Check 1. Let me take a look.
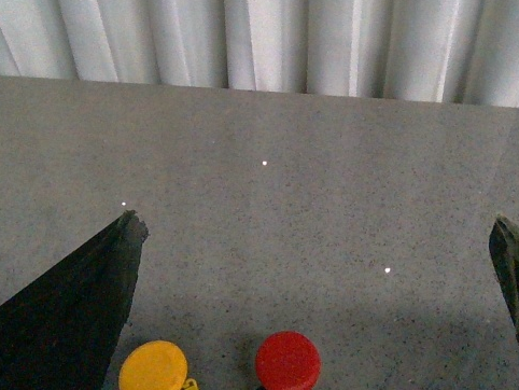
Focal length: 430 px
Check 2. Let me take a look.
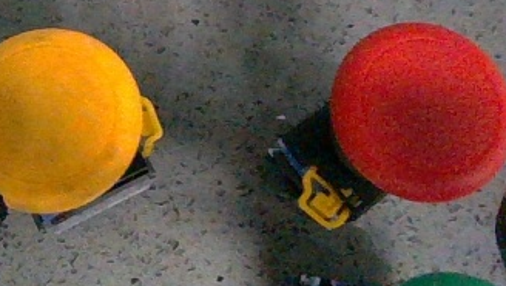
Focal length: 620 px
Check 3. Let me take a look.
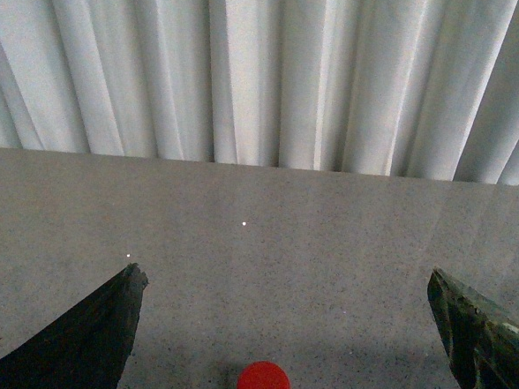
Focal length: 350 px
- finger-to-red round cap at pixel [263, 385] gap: 18 centimetres.
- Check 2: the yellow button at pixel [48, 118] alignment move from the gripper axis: 4 centimetres to the left and 0 centimetres up.
